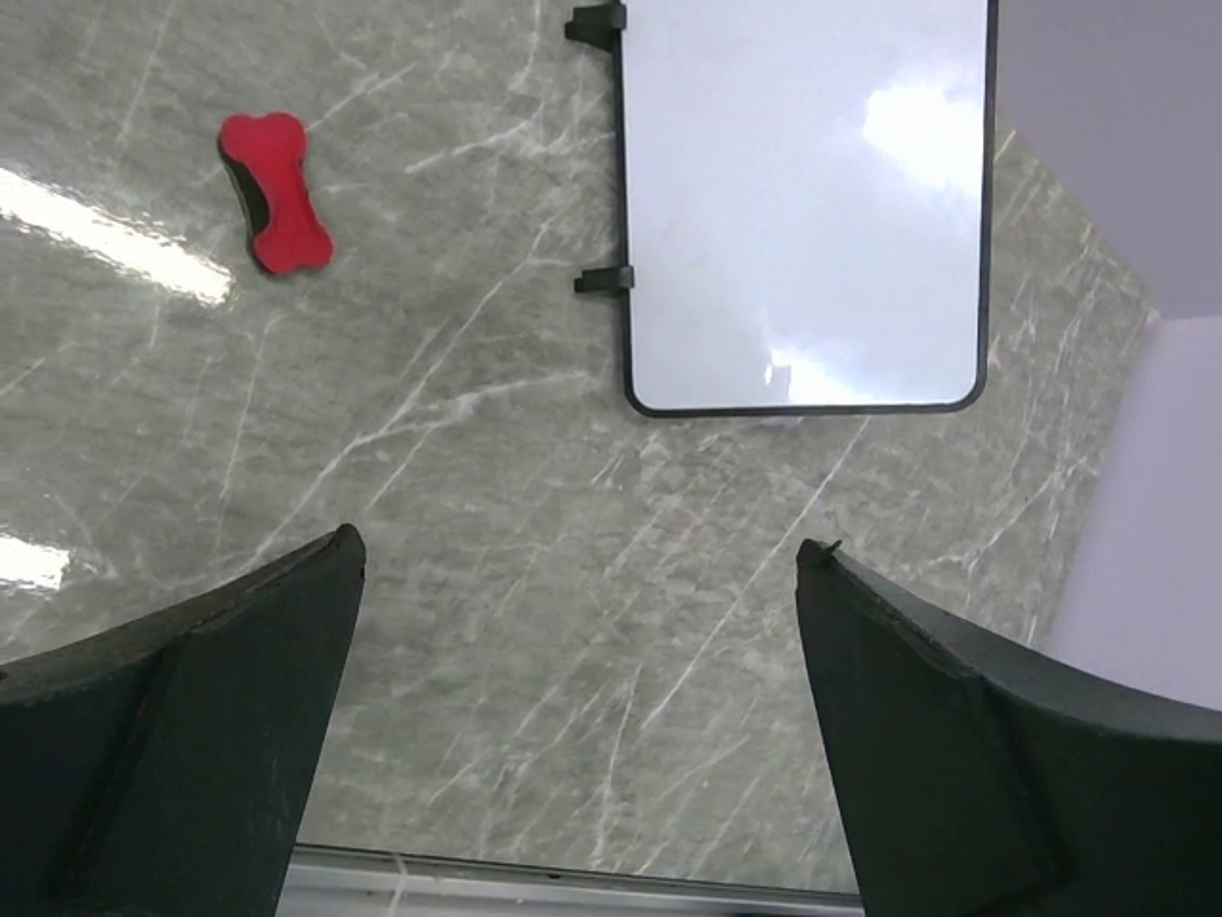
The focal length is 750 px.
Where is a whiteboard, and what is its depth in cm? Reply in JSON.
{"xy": [808, 144], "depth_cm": 41.8}
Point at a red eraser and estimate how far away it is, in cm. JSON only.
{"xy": [260, 148], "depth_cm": 34.9}
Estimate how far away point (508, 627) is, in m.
0.465
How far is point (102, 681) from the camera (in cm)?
7.2
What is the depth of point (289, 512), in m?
0.392
